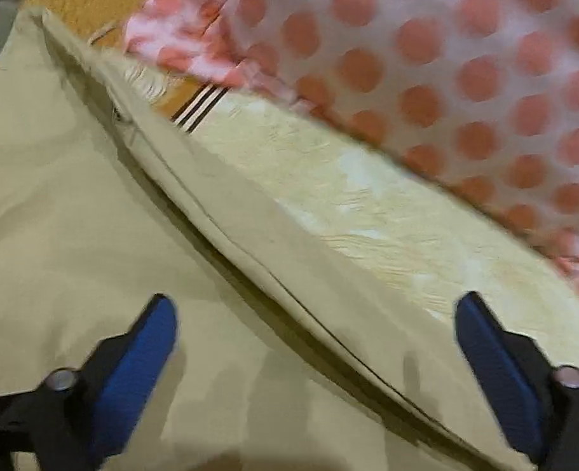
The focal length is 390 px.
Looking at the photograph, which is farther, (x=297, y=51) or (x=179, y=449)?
(x=297, y=51)

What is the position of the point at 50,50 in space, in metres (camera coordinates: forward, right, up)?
(0.198, -0.159, 0.114)

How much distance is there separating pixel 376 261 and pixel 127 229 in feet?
0.41

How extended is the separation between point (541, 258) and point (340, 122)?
188 mm

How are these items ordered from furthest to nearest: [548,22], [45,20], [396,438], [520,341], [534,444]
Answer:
[45,20]
[548,22]
[396,438]
[520,341]
[534,444]

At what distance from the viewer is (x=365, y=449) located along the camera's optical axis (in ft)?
0.46

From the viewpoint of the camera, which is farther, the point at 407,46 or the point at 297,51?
the point at 297,51

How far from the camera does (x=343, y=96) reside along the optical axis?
0.24m

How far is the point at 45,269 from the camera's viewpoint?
0.460 ft

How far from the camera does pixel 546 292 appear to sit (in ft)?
0.79

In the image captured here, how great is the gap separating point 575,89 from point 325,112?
17.3 centimetres

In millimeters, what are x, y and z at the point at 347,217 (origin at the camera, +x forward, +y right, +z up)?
(212, 32, 10)

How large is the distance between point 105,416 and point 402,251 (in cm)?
17.8

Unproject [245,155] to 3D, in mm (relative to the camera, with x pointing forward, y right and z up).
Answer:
(212, -25, 44)

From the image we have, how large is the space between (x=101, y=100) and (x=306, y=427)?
19.1 centimetres

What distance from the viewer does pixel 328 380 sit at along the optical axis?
0.15 meters

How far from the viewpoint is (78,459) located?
0.173 ft

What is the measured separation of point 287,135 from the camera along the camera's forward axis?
0.23 metres

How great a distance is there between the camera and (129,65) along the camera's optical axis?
22.0cm

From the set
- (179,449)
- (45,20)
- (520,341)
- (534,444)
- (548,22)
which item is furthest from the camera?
(45,20)

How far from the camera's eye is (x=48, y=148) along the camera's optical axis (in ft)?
0.56

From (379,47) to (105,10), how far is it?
8.46 inches

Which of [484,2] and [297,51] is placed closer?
[484,2]
